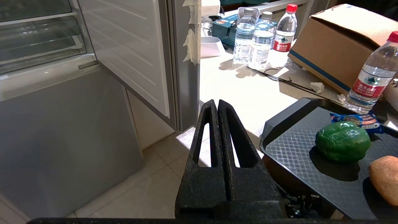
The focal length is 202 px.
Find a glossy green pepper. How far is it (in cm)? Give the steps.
Position in the image: (342, 141)
Edges: (342, 121), (342, 162)
Apparent size = 162 - 121 = 41 px
Physical size ≈ 8.7 cm
Distance = focal length · physical size / apparent size = 202 · 8.7 / 41 = 42.9 cm
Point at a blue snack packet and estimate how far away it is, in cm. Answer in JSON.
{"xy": [354, 119], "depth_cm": 47.9}
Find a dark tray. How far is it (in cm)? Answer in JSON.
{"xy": [289, 149], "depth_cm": 44.7}
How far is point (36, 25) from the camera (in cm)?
65.4
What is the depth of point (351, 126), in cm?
42.4
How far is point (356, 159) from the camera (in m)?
0.41
